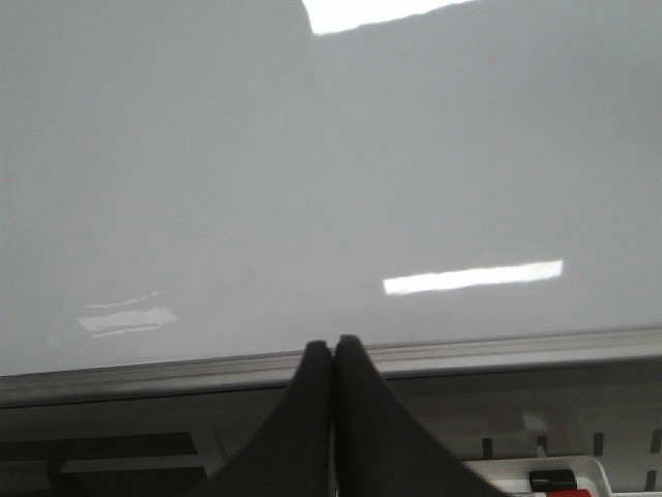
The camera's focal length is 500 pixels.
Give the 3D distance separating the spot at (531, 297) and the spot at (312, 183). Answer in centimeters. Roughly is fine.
Approximately 15 cm.
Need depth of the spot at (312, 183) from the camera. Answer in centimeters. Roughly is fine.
Approximately 33 cm.
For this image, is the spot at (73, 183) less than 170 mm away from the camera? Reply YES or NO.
NO.
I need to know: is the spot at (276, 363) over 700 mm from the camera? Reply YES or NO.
NO.
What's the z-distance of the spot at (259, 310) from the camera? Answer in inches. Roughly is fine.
Approximately 13 in.
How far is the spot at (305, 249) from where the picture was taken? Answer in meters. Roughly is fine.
Approximately 0.33 m.
